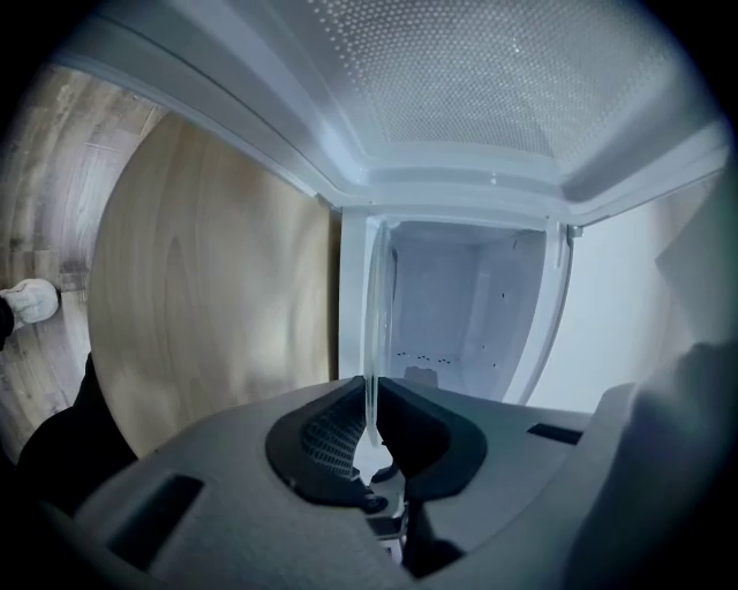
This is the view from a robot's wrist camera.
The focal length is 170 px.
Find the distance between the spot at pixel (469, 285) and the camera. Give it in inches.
14.5 inches
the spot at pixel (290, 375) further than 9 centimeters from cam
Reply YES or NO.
YES
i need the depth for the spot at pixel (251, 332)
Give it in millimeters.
116 millimeters
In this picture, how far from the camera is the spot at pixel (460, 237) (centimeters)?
31.5 centimeters
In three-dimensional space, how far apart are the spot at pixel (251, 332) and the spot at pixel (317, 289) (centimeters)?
8.7 centimeters
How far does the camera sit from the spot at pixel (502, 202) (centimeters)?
10.6 centimeters
